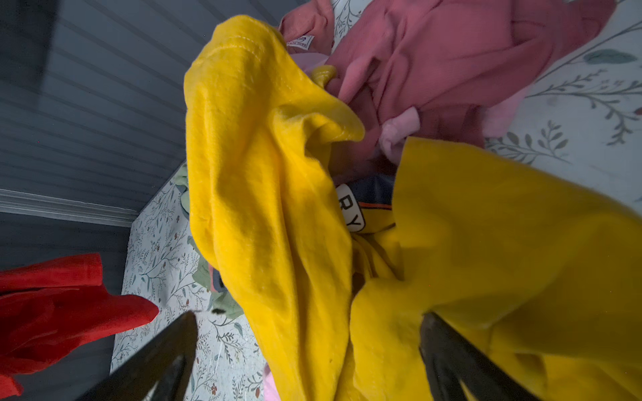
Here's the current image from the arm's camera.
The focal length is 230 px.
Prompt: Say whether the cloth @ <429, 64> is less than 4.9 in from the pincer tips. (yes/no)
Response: No

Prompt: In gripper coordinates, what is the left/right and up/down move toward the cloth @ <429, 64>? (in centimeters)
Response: Right 8.7 cm, up 9.3 cm

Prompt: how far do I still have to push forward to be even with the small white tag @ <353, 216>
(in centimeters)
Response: 7.0 cm

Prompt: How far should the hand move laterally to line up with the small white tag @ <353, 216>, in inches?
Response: Right 1.2 in

